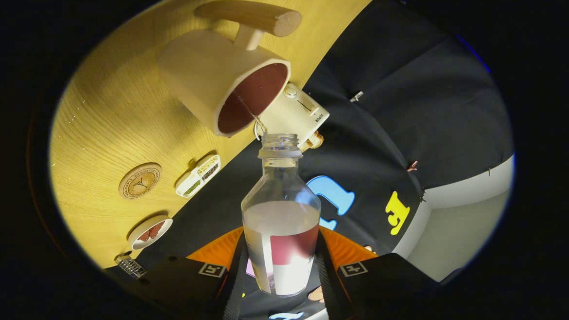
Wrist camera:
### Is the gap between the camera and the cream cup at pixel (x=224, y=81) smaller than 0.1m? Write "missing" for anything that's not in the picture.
Yes

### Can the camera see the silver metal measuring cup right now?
No

